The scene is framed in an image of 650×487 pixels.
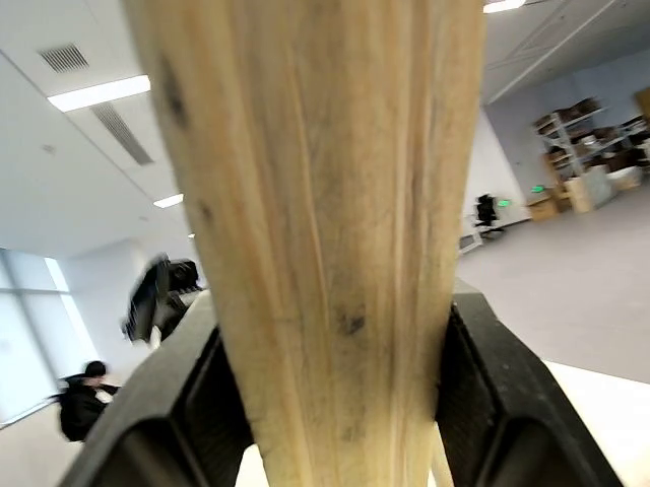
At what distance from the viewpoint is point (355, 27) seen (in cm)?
3.9

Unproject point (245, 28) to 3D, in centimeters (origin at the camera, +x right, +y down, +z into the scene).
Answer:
(-1.1, -2.8, 3.8)

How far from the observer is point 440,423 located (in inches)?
2.88

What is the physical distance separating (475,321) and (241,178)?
54 millimetres

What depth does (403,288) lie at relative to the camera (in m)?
0.057

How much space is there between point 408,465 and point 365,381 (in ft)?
0.110

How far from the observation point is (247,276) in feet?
0.175

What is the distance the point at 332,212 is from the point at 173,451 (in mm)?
50

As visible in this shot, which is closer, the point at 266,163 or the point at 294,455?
the point at 266,163

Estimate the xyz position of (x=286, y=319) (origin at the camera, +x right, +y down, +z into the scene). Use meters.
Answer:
(-0.009, 0.011, 0.057)

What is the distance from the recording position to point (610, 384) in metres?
0.428

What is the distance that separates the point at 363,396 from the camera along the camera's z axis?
6.6cm

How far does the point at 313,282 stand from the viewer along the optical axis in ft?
0.180

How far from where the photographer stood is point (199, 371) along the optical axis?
0.056 metres

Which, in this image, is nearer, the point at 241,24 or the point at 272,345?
the point at 241,24

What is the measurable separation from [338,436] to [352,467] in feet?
0.040

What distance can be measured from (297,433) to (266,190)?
54 mm

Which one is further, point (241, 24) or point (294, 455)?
point (294, 455)

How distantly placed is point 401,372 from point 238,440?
39 millimetres

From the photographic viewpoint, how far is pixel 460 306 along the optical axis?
67 mm

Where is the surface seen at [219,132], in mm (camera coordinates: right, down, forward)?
(-16, -17, 42)
